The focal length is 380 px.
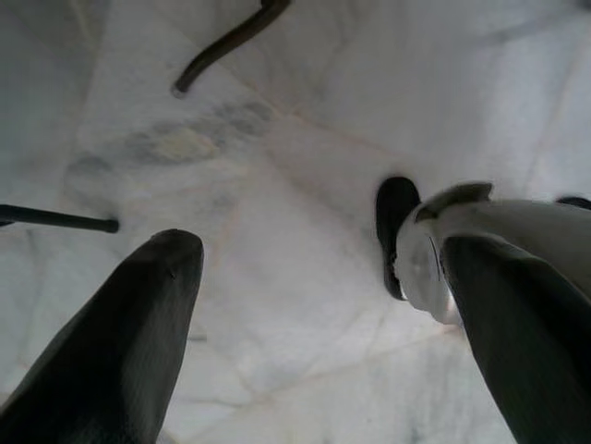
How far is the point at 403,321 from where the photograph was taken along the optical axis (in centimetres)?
61.3

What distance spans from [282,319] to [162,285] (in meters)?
0.583

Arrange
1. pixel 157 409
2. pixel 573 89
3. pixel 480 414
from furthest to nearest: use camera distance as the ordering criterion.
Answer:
pixel 480 414 → pixel 573 89 → pixel 157 409

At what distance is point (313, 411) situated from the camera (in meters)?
0.653

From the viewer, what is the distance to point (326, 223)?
0.607 meters

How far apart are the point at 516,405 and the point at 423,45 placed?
0.585 metres

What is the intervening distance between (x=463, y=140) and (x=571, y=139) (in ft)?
0.501

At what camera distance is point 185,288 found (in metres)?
0.085

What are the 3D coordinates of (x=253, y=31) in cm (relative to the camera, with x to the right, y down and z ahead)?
(-5.6, -23.6, 46.7)

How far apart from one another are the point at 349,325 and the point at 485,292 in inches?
22.20

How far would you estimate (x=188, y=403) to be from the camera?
0.680 m

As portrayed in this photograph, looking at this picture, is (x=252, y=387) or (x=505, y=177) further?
(x=252, y=387)

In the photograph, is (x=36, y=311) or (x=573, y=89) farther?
(x=36, y=311)

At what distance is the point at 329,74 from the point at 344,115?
6.6 cm

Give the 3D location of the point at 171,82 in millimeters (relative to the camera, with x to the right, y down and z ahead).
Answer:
(-205, -224, 606)

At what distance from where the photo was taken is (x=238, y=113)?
1.975 feet

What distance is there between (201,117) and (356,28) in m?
0.275

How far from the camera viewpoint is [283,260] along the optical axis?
2.043 ft

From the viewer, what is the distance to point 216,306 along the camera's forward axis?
64.7 centimetres

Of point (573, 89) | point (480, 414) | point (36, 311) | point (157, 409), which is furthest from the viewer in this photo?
point (36, 311)

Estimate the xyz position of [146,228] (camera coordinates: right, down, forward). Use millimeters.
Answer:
(-260, 10, 644)

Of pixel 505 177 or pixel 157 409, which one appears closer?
pixel 157 409

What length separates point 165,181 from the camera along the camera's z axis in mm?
630
